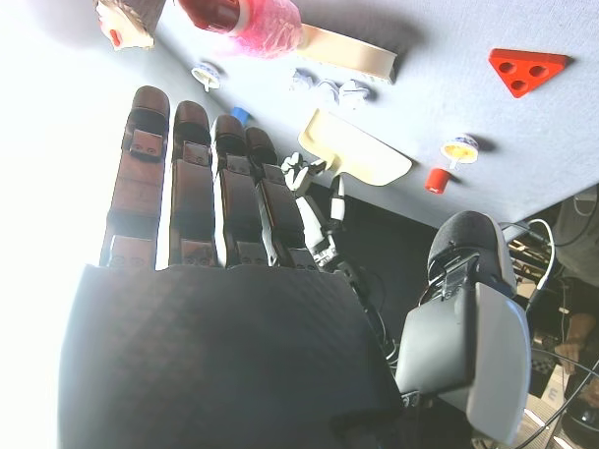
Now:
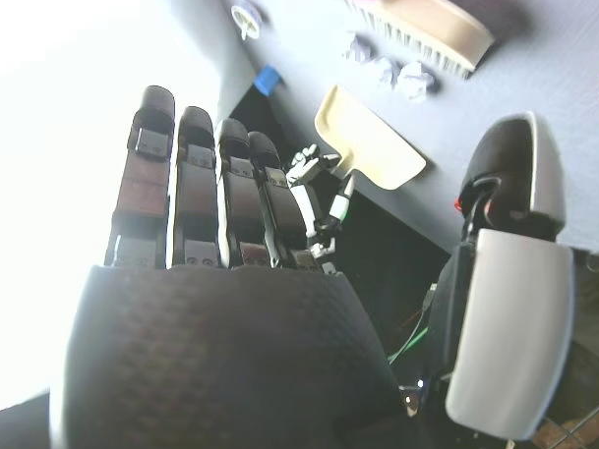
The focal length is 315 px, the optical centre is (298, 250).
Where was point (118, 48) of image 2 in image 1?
[105, 127]
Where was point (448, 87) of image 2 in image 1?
[382, 93]
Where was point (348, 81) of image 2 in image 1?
[303, 105]
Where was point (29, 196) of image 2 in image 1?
[57, 267]
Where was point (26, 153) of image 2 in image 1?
[48, 232]
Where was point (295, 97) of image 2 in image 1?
[265, 128]
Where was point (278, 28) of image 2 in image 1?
[233, 76]
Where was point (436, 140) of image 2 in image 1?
[391, 137]
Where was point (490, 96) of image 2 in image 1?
[416, 93]
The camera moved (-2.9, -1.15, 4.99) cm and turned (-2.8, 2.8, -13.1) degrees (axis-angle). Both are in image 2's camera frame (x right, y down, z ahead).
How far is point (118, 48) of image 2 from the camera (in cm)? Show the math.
Same point in image 1: (105, 127)
Lens distortion: too large to triangulate
Depth ≈ 40.6 cm
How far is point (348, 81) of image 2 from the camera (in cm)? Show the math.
Same point in image 1: (303, 105)
Lens distortion: small
Without the rotation = (303, 105) rotated by (2.8, -2.8, 13.1) degrees = (323, 90)
Disparity in x = 323 − 348 = -25 px
Pixels from centre = 323 − 298 = 25 px
Depth = (focal length × move right − pixels from centre × move ahead) / disparity = (315 × (-2.9) − 25 × 4.99) / (-25) = (-913.5 − 124.75) / (-25) = -1038.25 / (-25) = 41.5 cm
